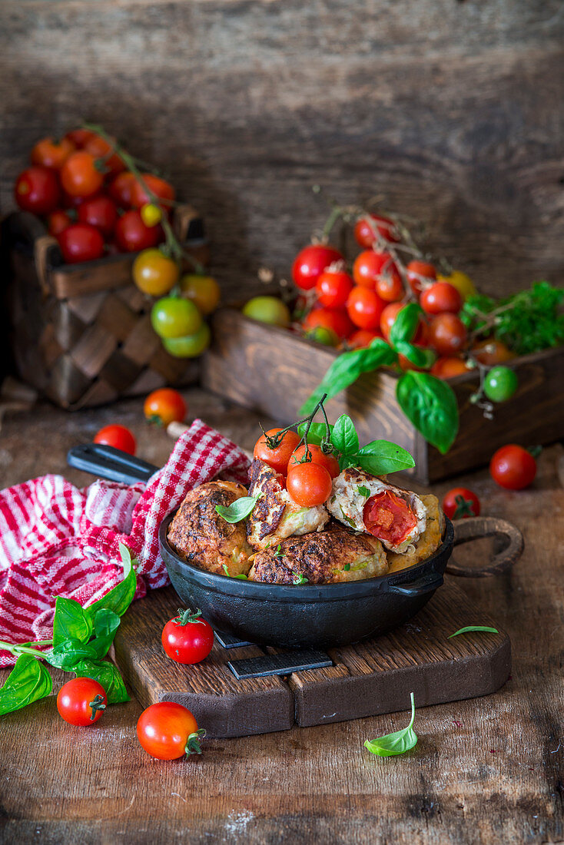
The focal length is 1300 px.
Tell me the width of the loose tomato on board near 169,731 in the real world. No need to be exact. 3cm.
Could you tell me the width of the browned meatball crust near 210,530? No need to be exact. 5cm.
Camera-to-chicken meatball near 321,558 range? No need to be exact. 66cm.
